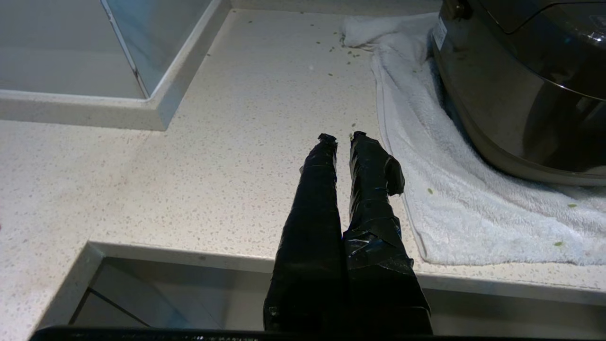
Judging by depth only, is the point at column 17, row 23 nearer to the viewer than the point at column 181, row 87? Yep
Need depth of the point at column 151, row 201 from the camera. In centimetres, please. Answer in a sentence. From the lens, the point at column 151, row 201 is about 36.9 cm away.
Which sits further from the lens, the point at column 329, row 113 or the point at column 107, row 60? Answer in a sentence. Seen from the camera, of the point at column 107, row 60 and the point at column 329, row 113 the further one is the point at column 329, row 113.
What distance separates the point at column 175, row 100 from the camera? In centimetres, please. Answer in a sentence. In camera coordinates, the point at column 175, row 100 has a depth of 46.5 cm.
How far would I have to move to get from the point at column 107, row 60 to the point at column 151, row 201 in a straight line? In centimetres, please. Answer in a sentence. Going straight from the point at column 107, row 60 to the point at column 151, row 201 covers 17.9 cm.
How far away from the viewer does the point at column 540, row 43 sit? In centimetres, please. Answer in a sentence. The range from the camera to the point at column 540, row 43 is 27.7 cm.
